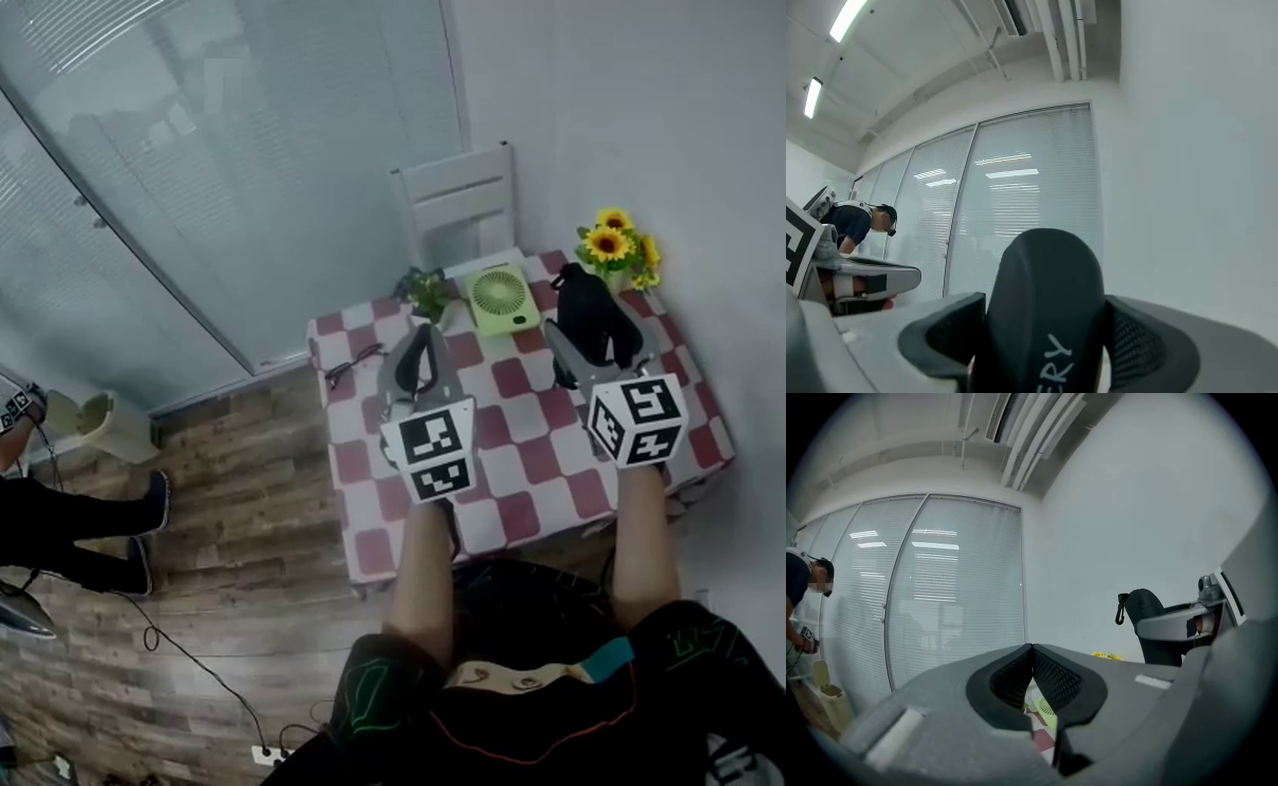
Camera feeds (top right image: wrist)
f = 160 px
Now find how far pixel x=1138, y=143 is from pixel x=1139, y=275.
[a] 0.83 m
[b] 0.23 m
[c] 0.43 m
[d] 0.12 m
a
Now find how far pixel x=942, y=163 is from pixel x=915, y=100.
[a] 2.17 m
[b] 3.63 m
a
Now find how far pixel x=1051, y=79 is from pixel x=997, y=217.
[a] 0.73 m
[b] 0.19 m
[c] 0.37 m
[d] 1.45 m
d
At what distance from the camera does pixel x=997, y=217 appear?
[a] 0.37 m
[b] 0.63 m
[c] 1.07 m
c
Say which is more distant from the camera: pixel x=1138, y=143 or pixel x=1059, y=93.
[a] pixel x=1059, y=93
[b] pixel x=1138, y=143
a
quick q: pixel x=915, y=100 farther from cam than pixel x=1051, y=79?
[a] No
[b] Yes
b
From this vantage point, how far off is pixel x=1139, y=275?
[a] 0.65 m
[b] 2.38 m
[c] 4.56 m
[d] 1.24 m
a
